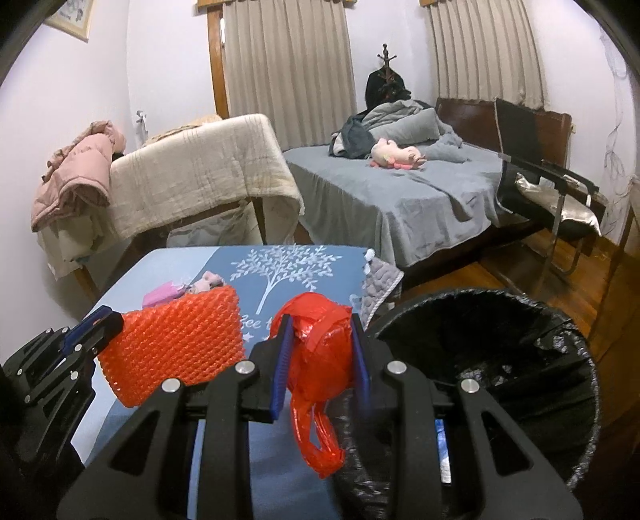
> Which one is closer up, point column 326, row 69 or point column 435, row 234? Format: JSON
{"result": "point column 435, row 234"}
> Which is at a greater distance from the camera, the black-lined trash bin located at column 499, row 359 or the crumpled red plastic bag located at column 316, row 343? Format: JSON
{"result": "black-lined trash bin"}
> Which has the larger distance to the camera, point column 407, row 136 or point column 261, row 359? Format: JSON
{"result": "point column 407, row 136"}
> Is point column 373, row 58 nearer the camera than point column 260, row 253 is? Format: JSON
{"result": false}
